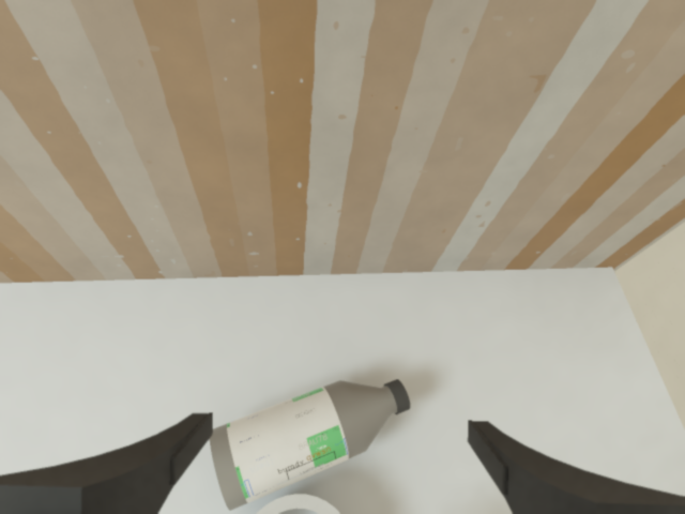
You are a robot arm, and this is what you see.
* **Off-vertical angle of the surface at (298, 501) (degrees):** 90
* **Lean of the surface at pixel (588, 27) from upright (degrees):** 0
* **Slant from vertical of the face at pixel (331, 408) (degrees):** 76
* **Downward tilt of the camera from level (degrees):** 60
